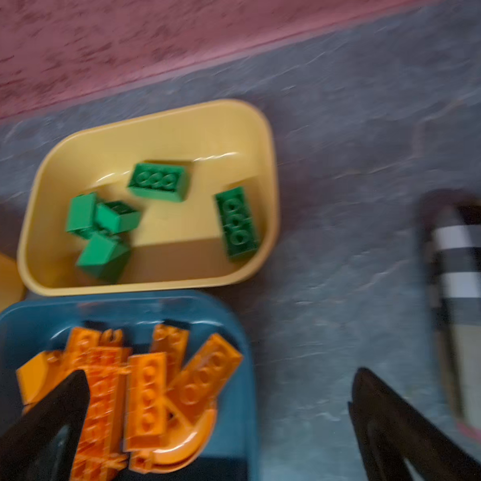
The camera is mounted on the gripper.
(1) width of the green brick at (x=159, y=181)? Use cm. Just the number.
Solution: 4.0
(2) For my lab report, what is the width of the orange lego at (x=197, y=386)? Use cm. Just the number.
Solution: 3.3
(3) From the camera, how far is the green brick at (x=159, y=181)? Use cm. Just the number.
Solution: 29.7
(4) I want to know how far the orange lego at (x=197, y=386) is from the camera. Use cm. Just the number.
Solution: 21.3
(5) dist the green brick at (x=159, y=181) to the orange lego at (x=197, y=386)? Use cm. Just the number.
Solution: 19.3
